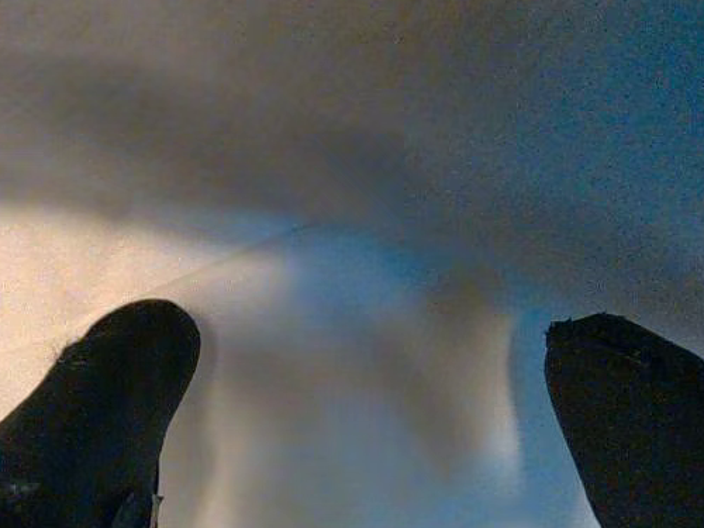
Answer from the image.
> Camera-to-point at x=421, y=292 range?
115mm.
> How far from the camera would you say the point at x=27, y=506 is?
55mm.
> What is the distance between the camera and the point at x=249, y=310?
111mm.
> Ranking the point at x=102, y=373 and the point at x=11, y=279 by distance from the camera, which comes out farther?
The point at x=11, y=279.
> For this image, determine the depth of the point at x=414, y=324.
117mm.
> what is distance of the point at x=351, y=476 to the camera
119mm.
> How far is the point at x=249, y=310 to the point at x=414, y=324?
33mm.
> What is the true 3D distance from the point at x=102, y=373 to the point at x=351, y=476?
65mm.
